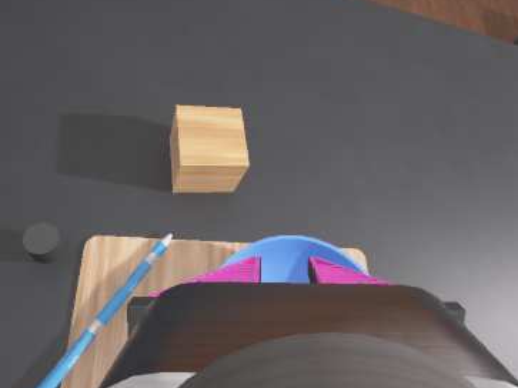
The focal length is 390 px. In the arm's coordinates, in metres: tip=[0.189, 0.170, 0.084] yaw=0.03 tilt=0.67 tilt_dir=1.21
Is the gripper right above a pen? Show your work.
Pen: at (90, 333)
Spot straight below the gripper: (215, 308)
Error right in the image ≈ -0.080 m
Error up in the image ≈ -0.018 m
Image right, in the arm's axes = (cos(yaw), sin(yaw)) = (cos(0.03), sin(0.03)) = (1.000, 0.030)
Image up, in the arm's axes = (-sin(yaw), cos(yaw)) = (-0.030, 1.000)
Move = error right × image right + error up × image up = -0.080 × (1.000, 0.030) + (-0.018) × (-0.030, 1.000) = (-0.079, -0.020) m
Target = tip + move = (0.189, 0.170) + (-0.079, -0.020) = (0.110, 0.150) m
Length of the move = √((-0.079)² + (-0.020)²) = 0.081 m
Lined up (within 0.02 m)? 0.081 ≥ 0.02, so no
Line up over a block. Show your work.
Block: at (207, 149)
Spot straight below the gripper: (215, 308)
Error right in the image ≈ -0.020 m
Error up in the image ≈ 0.111 m
Image right, in the arm's axes = (cos(yaw), sin(yaw)) = (cos(0.03), sin(0.03)) = (1.000, 0.030)
Image up, in the arm's axes = (-sin(yaw), cos(yaw)) = (-0.030, 1.000)
Move = error right × image right + error up × image up = -0.020 × (1.000, 0.030) + 0.111 × (-0.030, 1.000) = (-0.023, 0.110) m
Target = tip + move = (0.189, 0.170) + (-0.023, 0.110) = (0.166, 0.280) m
Length of the move = √((-0.023)² + 0.110²) = 0.112 m
Lined up to begin with (within 0.02 m)? 0.112 ≥ 0.02, so no
